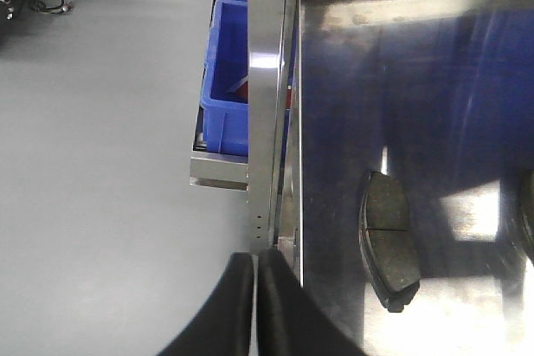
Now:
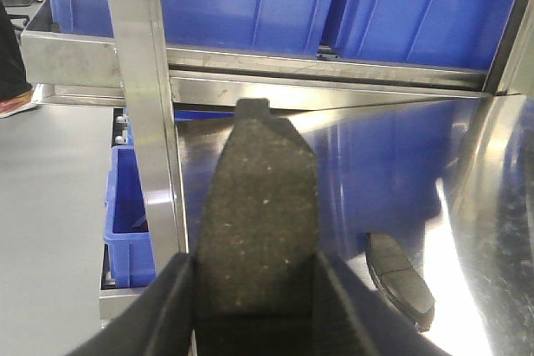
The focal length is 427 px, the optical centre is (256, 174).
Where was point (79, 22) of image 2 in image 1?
out of view
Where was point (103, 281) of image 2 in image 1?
[195, 142]
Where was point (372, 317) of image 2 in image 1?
on the gripper
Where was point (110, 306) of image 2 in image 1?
[200, 167]
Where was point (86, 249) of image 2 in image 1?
[179, 102]
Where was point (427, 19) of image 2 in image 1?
out of view
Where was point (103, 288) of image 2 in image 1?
[195, 148]
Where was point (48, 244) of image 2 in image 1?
[145, 91]
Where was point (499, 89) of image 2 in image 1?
out of view
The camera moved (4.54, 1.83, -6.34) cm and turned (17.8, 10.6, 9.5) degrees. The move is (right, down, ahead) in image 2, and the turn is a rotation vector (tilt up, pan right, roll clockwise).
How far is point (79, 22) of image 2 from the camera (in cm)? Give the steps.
In image 1: out of view, so can't triangulate
Estimated depth ≈ 65.4 cm
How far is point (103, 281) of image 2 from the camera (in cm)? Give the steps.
In image 1: (195, 142)
Lens distortion: small
Without the rotation = (195, 142) rotated by (-17.8, -10.6, -9.5) degrees = (114, 297)
Shift in y = 297 - 281 = 16 px
Pixels from centre = 297 - 174 = 123 px
Depth = (focal length * move down - pixels from centre * move ahead) / shift = (427 * 1.83 - 123 * (-6.34)) / 16 = (781.41 - (-779.82)) / 16 = 1561.23 / 16 = 97.6 cm
